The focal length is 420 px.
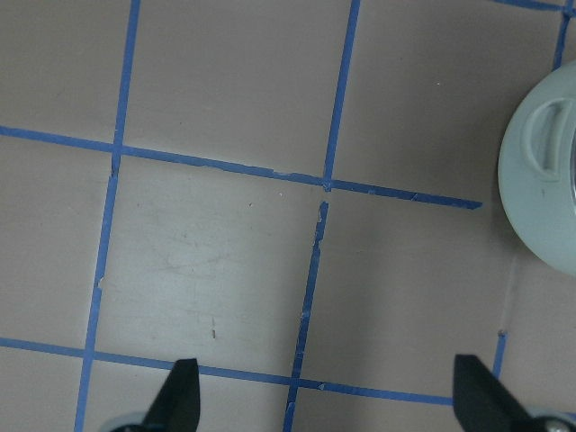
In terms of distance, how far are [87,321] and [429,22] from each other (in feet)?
1.691

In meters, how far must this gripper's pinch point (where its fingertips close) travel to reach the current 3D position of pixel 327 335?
0.339

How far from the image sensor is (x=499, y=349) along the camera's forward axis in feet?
1.638

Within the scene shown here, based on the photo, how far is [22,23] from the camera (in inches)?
17.74

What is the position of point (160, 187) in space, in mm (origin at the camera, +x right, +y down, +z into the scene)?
(-146, -34, 469)

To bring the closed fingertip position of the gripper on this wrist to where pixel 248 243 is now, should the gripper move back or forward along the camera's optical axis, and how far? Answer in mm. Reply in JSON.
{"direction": "forward", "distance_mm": 317}

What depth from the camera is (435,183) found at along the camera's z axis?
0.482 m

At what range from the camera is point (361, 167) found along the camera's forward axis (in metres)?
0.477

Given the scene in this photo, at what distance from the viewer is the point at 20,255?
46.7 centimetres

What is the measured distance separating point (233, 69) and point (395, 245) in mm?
271

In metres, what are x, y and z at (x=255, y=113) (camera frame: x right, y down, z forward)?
(-0.040, -0.116, 0.468)

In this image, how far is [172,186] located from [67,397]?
272mm

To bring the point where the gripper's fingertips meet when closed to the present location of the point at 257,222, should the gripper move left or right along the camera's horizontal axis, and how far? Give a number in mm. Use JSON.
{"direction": "left", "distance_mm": 50}

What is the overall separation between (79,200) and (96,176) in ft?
0.107

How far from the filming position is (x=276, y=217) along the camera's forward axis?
47.7cm

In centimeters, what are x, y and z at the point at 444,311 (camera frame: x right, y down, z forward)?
(18.1, 11.1, 49.3)

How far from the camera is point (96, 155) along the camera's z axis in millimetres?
463

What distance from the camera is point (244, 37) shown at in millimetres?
462

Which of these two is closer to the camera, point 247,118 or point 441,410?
point 247,118

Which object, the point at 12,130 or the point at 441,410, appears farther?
the point at 441,410

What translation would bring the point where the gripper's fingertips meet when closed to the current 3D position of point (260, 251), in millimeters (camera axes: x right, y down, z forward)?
(-47, -18, 318)

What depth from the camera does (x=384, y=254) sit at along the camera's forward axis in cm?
48.5

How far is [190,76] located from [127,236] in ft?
0.628

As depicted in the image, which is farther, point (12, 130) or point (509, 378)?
point (509, 378)

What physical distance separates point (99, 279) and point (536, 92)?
0.516 m
